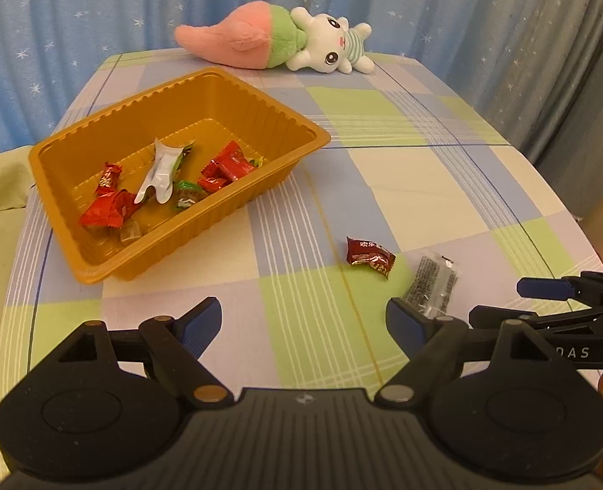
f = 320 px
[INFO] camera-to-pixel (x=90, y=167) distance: 0.309 m
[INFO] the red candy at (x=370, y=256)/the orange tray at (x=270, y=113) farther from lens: The orange tray
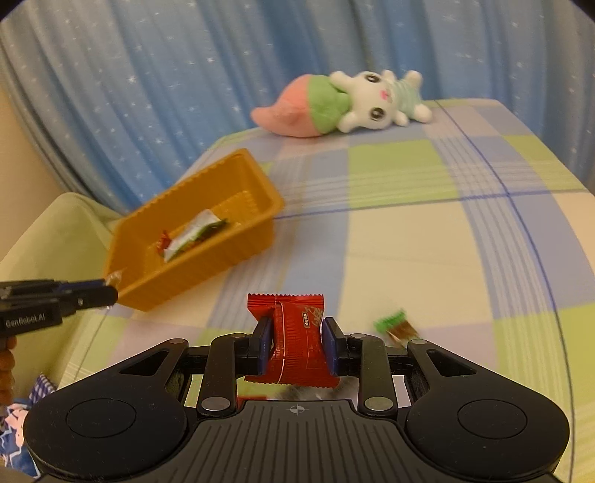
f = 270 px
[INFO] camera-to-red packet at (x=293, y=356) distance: 0.123 m
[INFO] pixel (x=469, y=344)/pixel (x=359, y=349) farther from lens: Pixel (x=469, y=344)
